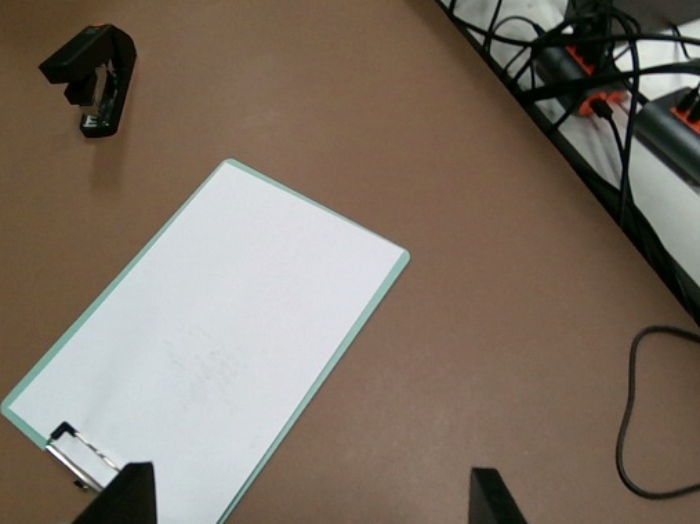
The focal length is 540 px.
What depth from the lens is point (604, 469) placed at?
0.374 metres

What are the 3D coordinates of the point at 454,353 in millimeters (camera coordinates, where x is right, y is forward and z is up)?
(84, 428, -74)

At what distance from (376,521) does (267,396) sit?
12.7cm

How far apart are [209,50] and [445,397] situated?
19.14 inches

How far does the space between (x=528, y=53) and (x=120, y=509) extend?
0.593 meters

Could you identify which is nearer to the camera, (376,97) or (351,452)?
(351,452)

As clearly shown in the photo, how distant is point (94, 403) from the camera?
1.433 ft

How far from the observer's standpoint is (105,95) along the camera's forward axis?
23.48 inches

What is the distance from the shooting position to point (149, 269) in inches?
19.55

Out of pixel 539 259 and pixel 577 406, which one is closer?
pixel 577 406

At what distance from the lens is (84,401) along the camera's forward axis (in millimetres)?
438

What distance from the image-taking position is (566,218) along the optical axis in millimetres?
477

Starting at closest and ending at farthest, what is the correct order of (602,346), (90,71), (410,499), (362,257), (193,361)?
(410,499) < (602,346) < (193,361) < (362,257) < (90,71)

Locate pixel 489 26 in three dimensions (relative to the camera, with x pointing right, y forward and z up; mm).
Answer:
(158, 615, 267)

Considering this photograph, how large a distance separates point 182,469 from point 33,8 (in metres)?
0.656

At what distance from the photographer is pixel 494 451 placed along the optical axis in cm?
38.8

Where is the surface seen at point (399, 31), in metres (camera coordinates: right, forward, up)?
(0.057, 0.620, 0.264)

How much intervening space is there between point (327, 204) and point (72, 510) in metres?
0.331

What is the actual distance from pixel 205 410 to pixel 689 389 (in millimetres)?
374

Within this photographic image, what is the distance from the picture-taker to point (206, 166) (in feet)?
1.814

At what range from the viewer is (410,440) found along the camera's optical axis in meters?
0.398

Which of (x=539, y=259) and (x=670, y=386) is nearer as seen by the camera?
(x=670, y=386)

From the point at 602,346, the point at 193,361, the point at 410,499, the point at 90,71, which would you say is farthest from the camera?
the point at 90,71
